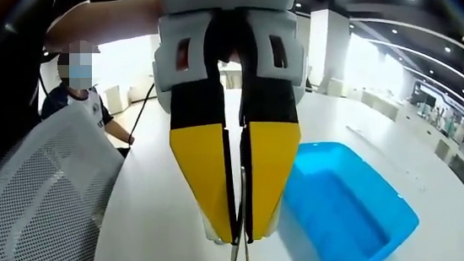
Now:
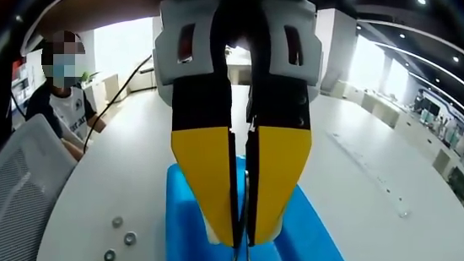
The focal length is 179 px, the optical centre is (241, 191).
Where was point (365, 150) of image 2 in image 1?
[382, 142]
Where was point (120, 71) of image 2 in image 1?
[119, 82]
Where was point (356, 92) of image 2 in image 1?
[355, 90]
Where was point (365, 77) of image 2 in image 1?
[361, 74]
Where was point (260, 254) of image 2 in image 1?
[348, 214]
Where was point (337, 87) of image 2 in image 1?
[334, 86]
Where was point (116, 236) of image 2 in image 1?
hidden
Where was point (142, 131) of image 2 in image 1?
hidden
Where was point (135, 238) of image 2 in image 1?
hidden
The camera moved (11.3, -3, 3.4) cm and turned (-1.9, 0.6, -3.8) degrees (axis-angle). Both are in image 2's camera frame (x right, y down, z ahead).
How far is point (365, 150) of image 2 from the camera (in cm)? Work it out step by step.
Match in image 1: (382, 142)
Lens distortion: too large to triangulate
Depth ≈ 35.8 cm
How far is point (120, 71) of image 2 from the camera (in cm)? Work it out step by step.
Match in image 1: (119, 82)
Lens distortion: too large to triangulate
Depth ≈ 271.2 cm
